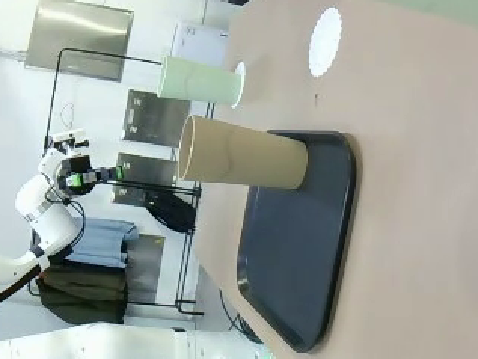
The longest measurement of the tan cup at (219, 151) is around 171 mm.
Edge to edge, the tan cup at (219, 151) spans 69 mm.
